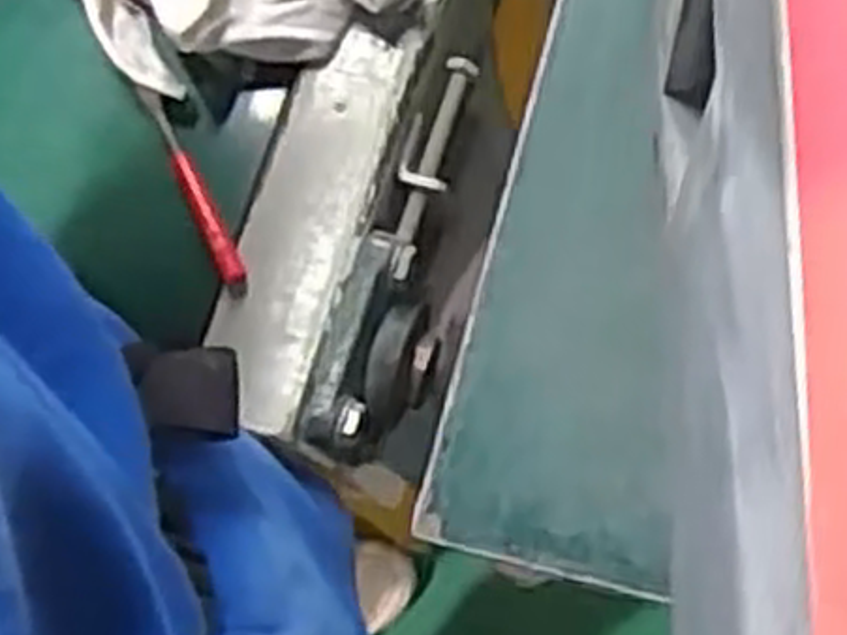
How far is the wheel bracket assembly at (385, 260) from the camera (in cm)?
61.4
